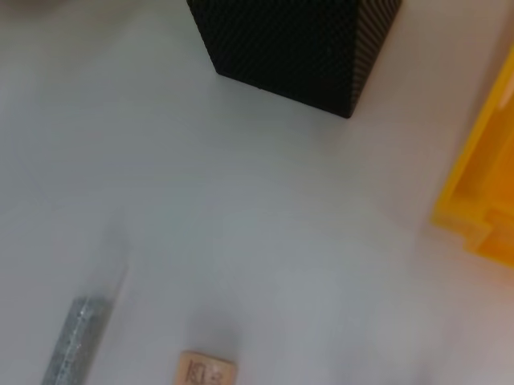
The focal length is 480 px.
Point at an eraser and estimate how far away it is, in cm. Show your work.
Position in the image: (206, 370)
Opposite edges: (177, 367), (237, 367)
Span in the image = 237 - 177 = 60 px
Real span ≈ 2.3 cm
Depth = focal length · real span / span in the image = 480 · 2.3 / 60 = 18.4 cm
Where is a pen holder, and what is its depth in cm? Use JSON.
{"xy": [297, 41], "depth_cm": 18.2}
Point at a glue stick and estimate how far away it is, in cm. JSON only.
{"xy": [81, 340], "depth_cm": 19.6}
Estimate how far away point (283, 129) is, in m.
0.225
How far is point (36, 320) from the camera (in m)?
0.213
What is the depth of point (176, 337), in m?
0.202
